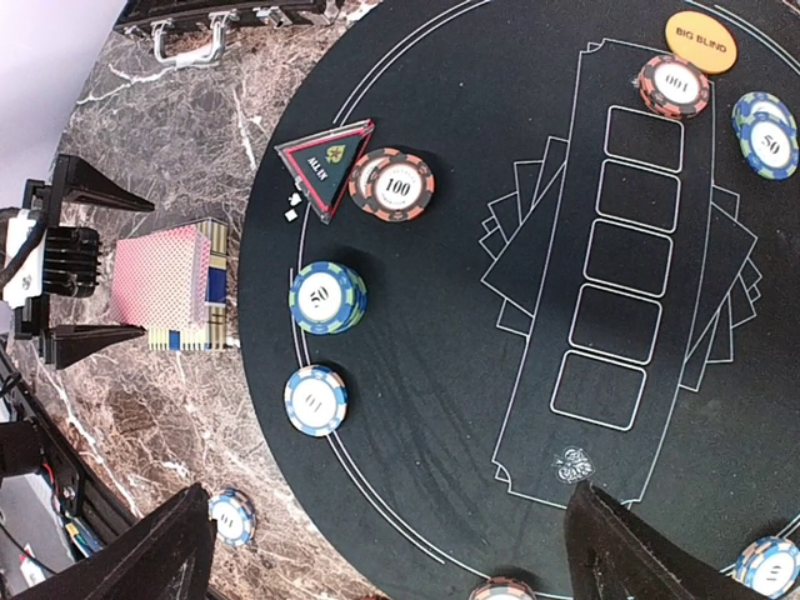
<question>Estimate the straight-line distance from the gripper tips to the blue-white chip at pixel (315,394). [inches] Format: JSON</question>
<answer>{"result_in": 6}</answer>
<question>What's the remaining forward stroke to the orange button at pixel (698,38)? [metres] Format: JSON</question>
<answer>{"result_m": 0.18}</answer>
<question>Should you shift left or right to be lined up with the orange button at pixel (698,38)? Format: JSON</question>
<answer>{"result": "right"}</answer>
